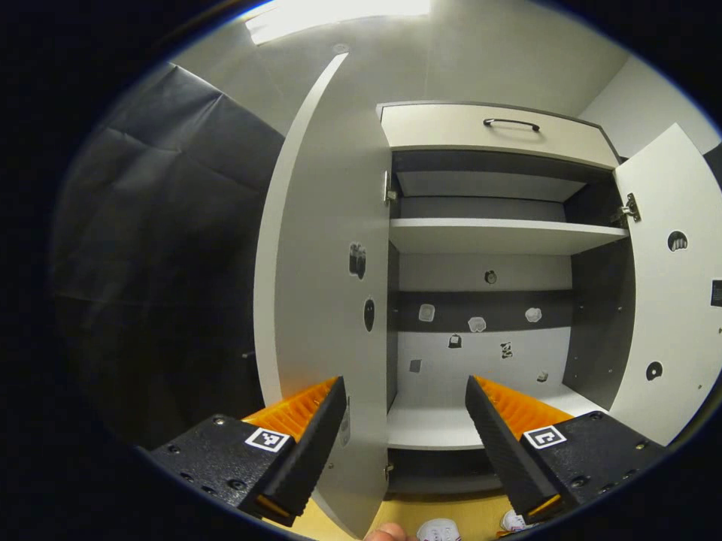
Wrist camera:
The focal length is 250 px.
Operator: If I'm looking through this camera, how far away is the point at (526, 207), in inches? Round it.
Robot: ~18 inches
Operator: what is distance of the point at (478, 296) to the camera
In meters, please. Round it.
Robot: ~0.47 meters
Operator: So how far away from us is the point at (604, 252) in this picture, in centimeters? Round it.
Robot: ~28 centimeters
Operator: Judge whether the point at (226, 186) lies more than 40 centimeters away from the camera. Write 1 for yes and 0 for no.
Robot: 1
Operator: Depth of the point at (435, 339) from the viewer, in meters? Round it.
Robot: ~0.50 meters
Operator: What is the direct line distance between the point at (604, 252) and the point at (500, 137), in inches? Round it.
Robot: ~13 inches
